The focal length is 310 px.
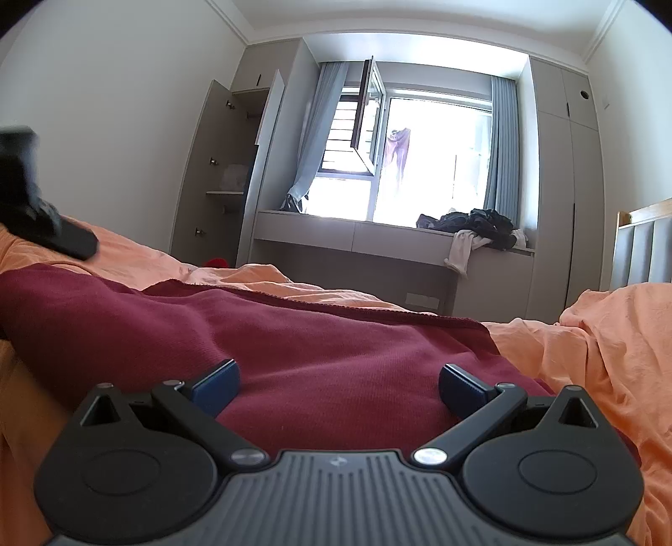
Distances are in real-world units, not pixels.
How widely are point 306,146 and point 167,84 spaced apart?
1.25 meters

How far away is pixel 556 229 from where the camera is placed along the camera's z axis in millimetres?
1583

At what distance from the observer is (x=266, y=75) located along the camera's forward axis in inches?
79.38

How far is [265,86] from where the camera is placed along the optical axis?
202.1 centimetres

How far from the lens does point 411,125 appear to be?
257.7 cm

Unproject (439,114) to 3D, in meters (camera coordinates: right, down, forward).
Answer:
(0.921, -1.645, 2.458)

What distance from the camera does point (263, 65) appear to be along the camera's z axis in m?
2.02

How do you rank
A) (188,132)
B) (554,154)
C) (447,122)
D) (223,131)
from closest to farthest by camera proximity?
(554,154), (188,132), (223,131), (447,122)

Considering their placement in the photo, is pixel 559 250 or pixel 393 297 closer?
pixel 559 250

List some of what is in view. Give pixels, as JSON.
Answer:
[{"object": "dark red garment", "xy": [294, 348]}, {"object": "bed", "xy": [609, 336]}]

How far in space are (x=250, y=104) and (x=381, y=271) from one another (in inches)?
71.58

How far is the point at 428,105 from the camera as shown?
2.46 m

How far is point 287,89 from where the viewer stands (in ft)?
6.58

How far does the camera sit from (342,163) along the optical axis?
258.8 centimetres

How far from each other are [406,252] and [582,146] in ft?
5.04

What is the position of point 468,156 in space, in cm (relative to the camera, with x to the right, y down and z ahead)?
(113.6, -120.2, 242.5)

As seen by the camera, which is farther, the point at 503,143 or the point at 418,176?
the point at 418,176

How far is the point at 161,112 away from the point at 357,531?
2.27 metres
